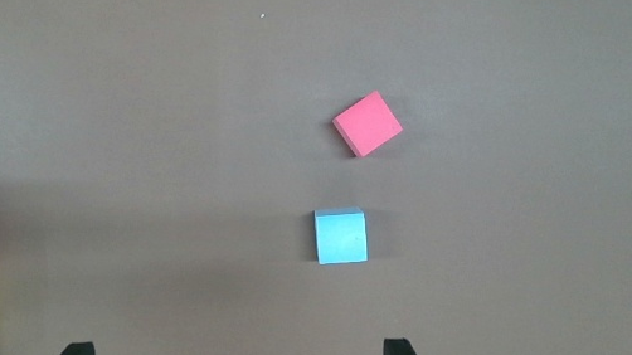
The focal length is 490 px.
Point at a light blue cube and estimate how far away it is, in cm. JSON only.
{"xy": [340, 229], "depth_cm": 59.8}
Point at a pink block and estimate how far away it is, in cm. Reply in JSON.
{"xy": [365, 125], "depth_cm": 59.1}
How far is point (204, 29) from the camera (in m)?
0.652
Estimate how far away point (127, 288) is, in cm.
67.5
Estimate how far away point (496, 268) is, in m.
0.646
